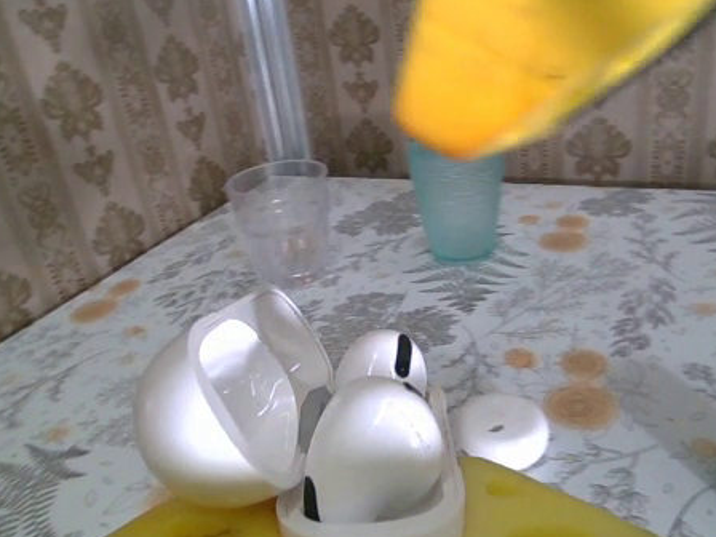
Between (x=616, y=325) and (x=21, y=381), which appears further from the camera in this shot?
(x=21, y=381)

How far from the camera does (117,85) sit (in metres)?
0.615

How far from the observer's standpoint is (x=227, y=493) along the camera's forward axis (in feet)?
0.208

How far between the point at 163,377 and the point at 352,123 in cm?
76.4

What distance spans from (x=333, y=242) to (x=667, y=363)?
0.322 metres

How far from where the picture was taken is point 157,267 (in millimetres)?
609

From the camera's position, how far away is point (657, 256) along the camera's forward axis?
48.9cm

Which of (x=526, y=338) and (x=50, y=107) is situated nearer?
(x=526, y=338)

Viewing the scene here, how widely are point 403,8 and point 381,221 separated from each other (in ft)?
0.840

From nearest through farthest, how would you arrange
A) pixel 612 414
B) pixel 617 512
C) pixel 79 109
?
pixel 617 512 < pixel 612 414 < pixel 79 109

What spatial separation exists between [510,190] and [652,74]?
0.592 ft

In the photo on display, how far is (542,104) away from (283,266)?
432 mm

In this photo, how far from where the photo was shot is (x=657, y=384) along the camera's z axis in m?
0.357

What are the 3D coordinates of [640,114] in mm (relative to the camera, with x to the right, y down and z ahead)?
(293, -160, 637)

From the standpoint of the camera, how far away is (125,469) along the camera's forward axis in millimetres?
358

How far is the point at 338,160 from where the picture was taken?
2.752 ft

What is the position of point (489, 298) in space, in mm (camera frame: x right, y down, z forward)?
(100, 22, 469)

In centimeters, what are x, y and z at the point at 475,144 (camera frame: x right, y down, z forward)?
(2.0, -2.1, 10.4)

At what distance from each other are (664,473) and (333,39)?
0.622m

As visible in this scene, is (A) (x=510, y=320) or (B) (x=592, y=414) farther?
(A) (x=510, y=320)

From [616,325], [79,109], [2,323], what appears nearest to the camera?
[616,325]

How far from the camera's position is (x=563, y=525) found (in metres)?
0.068

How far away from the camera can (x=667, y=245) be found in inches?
19.82
